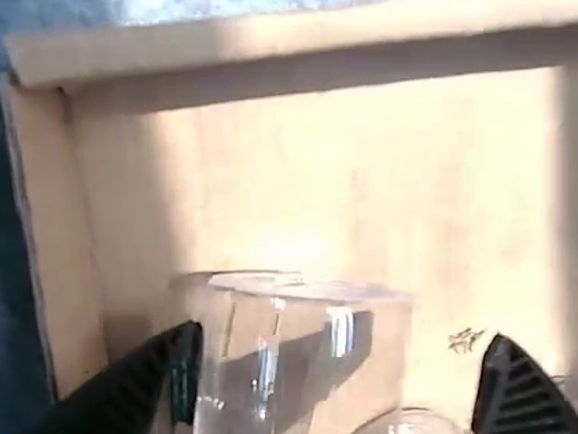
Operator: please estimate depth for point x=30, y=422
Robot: Roughly 143 mm.
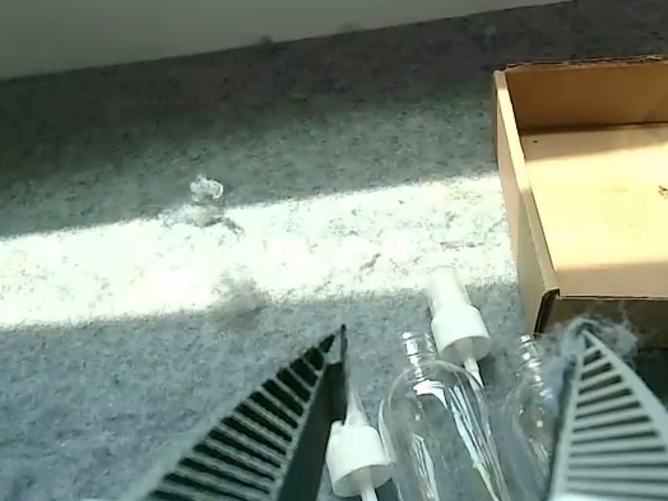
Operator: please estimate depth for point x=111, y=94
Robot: Roughly 411 mm.
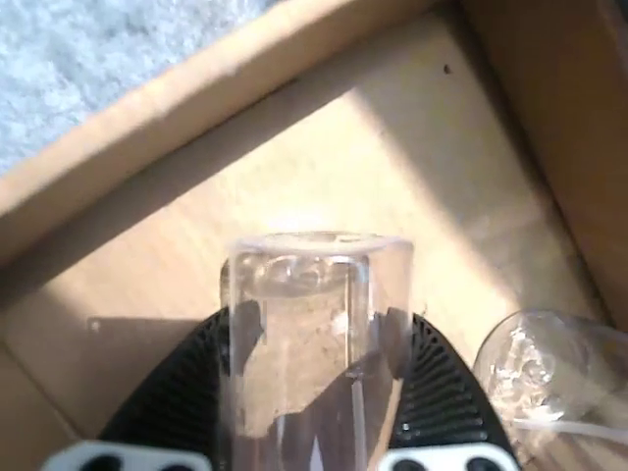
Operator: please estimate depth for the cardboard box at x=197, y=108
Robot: Roughly 79 mm.
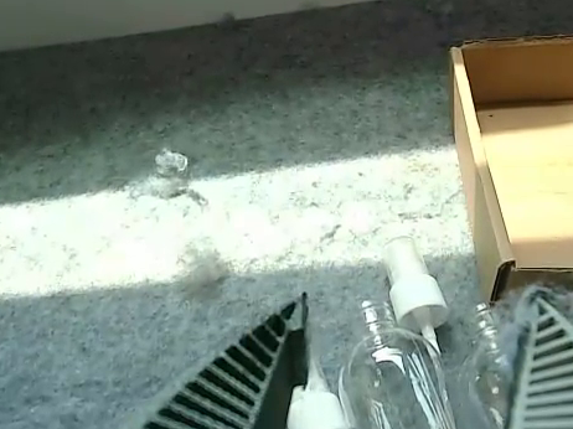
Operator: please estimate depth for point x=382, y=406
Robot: Roughly 220 mm.
